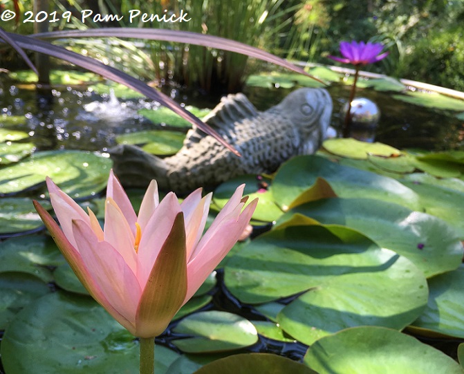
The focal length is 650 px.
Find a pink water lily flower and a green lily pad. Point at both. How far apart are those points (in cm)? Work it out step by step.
Pink water lily flower: at (144, 250), depth: about 33.5 cm
Green lily pad: at (328, 281), depth: about 48.7 cm
Gap across the image: about 12.3 cm
Depth gap = 48.7 - 33.5 = 15.2 cm
Distance = sqrt(gap across the image^2 + depth gap^2) = sqrt(12.3^2 + 15.2^2) = 19.6 cm
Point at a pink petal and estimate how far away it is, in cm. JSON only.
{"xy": [78, 264], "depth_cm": 33.0}
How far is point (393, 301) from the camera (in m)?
0.465
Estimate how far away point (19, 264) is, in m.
0.499
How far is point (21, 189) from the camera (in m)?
0.611
